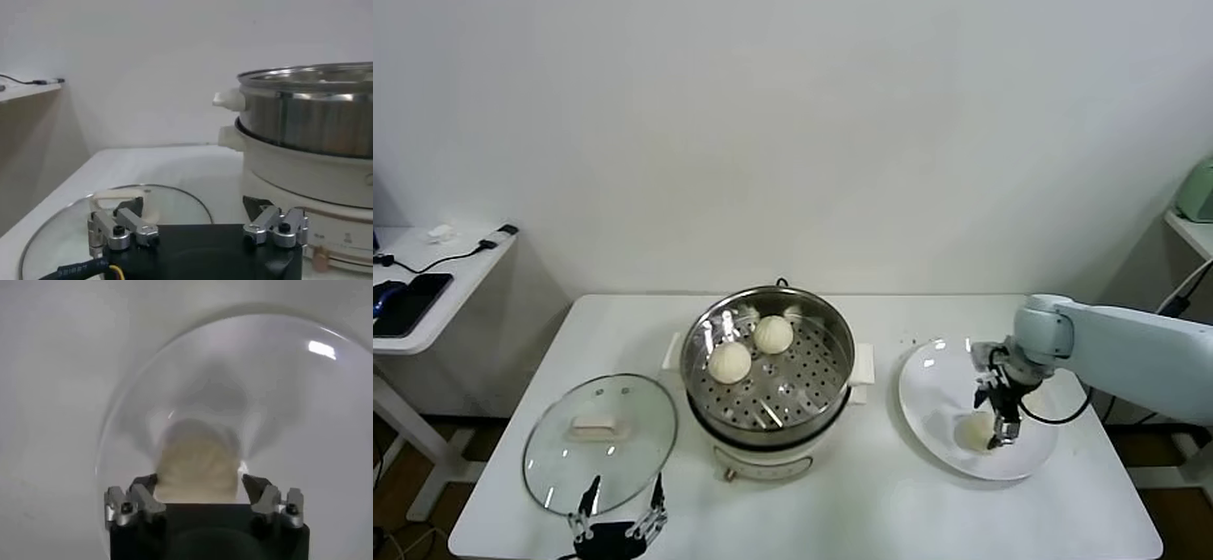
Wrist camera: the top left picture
Seen from the camera, of point [5, 182] and point [218, 149] the further one is point [5, 182].
Point [362, 169] is at a depth of 245 millimeters.
Looking at point [330, 51] and the steamer seen at [330, 115], the camera sits closer to the steamer seen at [330, 115].
The distance of the steamer seen at [330, 115] from point [330, 51] is about 508 millimeters.
Judging by eye, point [236, 26] is 645 millimeters from the camera.
